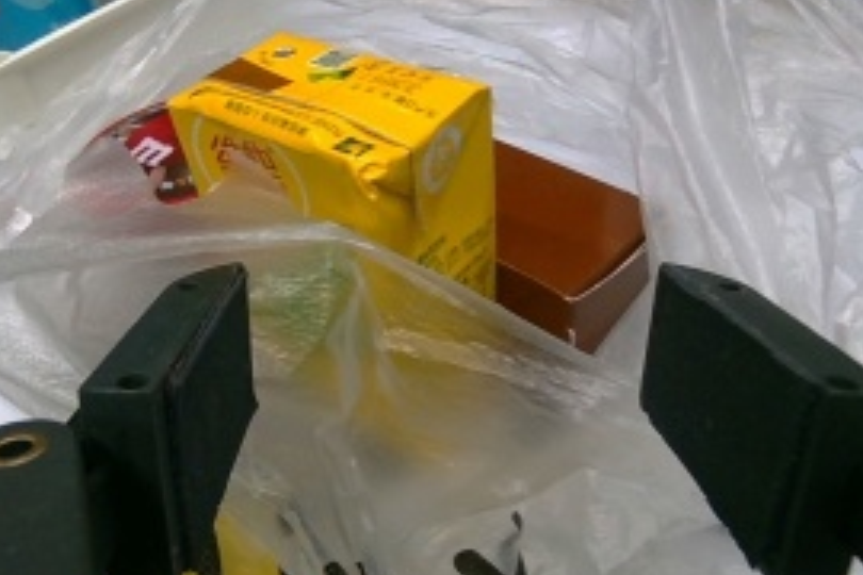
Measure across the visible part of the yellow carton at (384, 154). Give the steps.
Physical span ~ 7.3 cm
Endpoints: (195, 86), (493, 193)
Span in the image = sqrt((493 - 195)**2 + (193 - 86)**2) = 317 px
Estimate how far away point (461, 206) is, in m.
0.157
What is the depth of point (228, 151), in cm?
15.6
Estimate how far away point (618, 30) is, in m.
0.260
